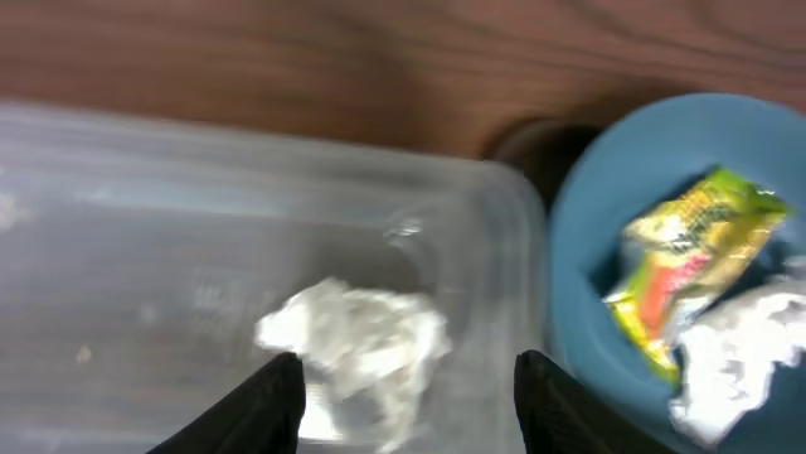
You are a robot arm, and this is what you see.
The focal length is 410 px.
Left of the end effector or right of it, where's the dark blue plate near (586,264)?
Right

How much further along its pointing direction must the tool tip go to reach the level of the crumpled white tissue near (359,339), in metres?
Roughly 0.07 metres

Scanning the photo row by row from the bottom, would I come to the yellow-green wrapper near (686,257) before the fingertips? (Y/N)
N

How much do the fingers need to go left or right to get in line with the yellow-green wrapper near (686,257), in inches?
Right by 6 inches

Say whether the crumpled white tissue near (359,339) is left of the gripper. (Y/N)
Y

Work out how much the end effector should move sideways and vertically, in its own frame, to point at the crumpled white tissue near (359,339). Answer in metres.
Left by 0.02 metres, down by 0.05 metres

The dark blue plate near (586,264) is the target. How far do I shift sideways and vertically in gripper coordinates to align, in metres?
Right by 0.10 metres, down by 0.05 metres

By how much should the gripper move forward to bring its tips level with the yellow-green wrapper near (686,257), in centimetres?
Roughly 13 centimetres

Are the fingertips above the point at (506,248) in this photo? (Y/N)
N

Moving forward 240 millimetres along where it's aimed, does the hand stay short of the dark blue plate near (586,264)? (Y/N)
N

